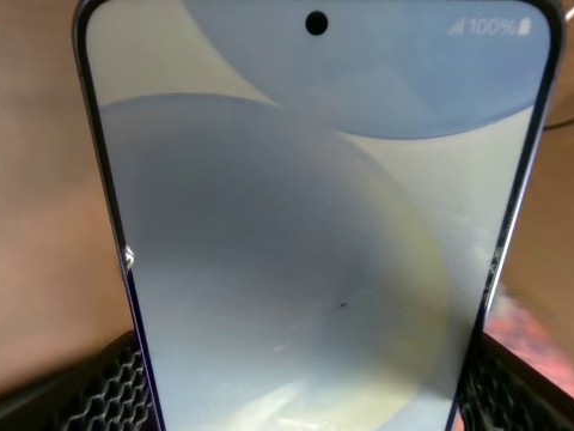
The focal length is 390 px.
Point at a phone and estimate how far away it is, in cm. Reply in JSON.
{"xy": [318, 126], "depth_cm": 6.4}
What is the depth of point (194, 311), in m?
0.083
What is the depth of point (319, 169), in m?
0.067
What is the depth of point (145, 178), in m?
0.070
